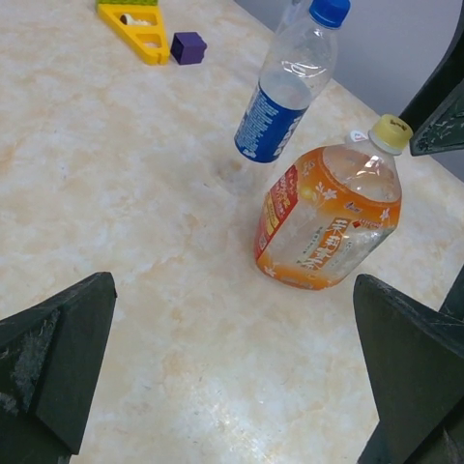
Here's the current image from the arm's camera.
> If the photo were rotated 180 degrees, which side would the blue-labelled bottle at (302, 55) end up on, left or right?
left
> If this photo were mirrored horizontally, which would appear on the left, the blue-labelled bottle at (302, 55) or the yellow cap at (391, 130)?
the yellow cap
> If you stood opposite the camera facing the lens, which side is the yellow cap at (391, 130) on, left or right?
left
